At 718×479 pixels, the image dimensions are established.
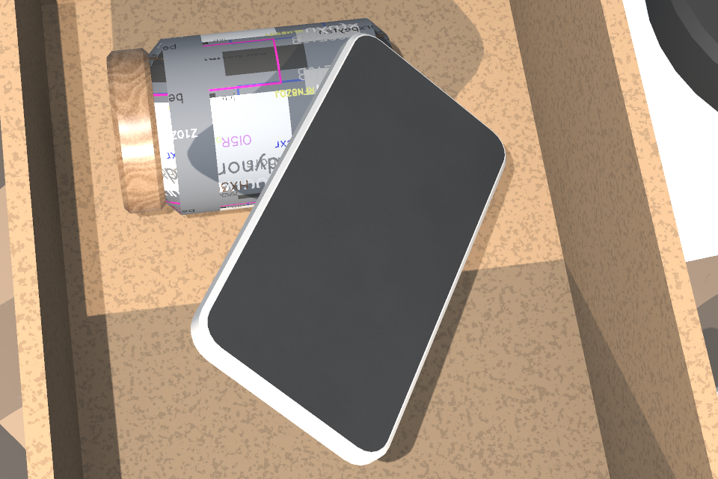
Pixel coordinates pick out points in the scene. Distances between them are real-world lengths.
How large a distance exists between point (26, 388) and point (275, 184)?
0.102 metres

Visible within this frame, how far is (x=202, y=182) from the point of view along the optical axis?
580mm

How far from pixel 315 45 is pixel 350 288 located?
0.108 metres

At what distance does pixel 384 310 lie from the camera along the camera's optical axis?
522 millimetres

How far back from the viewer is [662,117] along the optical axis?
65.6 centimetres

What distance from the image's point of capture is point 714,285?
2.065 ft

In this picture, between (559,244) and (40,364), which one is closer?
(40,364)

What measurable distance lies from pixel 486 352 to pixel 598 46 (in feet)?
0.421

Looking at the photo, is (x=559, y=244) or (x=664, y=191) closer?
(x=664, y=191)

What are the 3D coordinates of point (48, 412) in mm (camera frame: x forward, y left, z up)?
(471, 88, -49)

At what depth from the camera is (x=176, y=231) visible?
62.1 centimetres

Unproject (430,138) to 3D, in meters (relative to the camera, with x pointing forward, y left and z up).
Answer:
(0.567, -0.024, 0.034)

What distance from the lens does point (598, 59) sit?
545 mm

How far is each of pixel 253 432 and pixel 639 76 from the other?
188 mm

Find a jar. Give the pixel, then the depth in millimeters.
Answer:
(215,111), 572 millimeters

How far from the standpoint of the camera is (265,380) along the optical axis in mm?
485

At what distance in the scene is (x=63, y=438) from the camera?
1.692 feet
